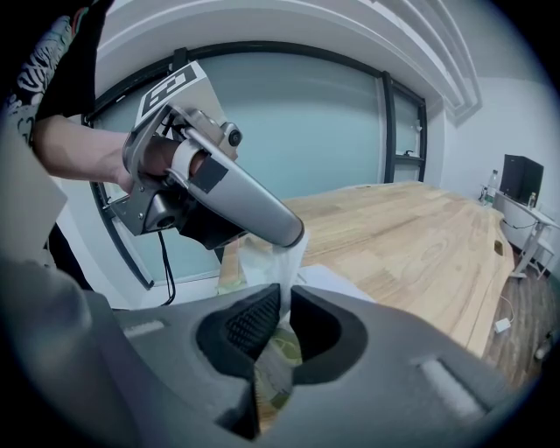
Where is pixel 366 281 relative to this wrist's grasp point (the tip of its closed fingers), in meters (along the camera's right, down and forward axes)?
(0.140, 0.045, 0.070)

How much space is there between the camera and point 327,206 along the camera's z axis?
47.7 cm

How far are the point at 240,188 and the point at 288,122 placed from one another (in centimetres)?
100.1

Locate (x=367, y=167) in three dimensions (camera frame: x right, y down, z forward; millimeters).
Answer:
(861, -518, 1140)

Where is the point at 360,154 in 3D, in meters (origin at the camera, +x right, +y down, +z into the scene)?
(0.729, -0.605, 1.058)

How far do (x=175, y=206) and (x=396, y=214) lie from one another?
1.769ft

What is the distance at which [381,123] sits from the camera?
96.9cm

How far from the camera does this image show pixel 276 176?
3.141 ft

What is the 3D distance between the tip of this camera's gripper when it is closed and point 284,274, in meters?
0.01

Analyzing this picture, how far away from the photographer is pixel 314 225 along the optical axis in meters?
0.36

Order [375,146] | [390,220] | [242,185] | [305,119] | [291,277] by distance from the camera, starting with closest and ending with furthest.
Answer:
[242,185] → [291,277] → [390,220] → [305,119] → [375,146]

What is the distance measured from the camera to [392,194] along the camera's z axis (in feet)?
1.78

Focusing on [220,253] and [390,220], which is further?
[220,253]

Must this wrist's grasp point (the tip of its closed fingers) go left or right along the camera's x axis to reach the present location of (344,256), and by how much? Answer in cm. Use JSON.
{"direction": "right", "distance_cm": 12.7}

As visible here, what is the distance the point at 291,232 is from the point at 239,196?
40mm

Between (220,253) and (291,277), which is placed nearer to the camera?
(291,277)

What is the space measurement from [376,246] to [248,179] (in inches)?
11.51

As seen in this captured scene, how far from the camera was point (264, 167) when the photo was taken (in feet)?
2.98

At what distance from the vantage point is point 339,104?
828mm

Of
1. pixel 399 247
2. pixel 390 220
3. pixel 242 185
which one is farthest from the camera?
pixel 390 220

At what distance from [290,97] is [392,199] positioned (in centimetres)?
92.6

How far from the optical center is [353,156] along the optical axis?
1.05 m

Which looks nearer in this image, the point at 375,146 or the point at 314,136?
the point at 314,136

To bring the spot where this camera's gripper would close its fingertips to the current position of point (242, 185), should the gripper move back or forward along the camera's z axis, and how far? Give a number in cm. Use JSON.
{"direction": "back", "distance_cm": 3.3}

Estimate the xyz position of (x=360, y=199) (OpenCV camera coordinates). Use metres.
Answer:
(0.339, -0.088, 0.523)

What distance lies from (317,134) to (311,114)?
16.0 cm

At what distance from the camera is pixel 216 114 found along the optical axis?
9.7 centimetres
